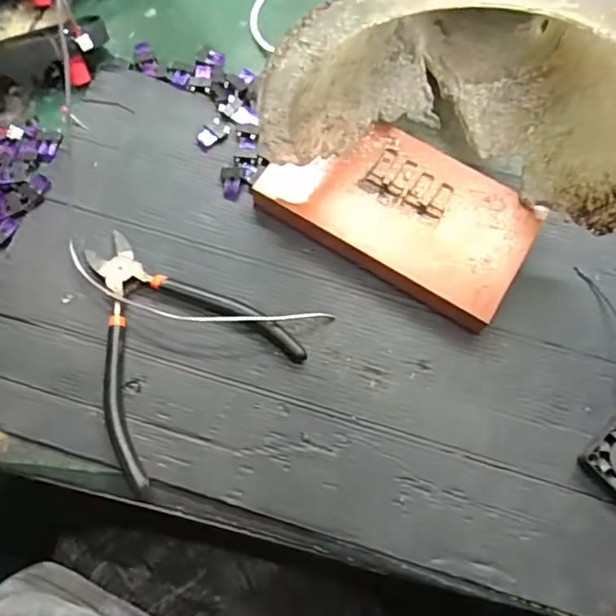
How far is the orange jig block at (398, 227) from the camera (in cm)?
37.6
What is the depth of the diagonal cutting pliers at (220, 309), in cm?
35.1
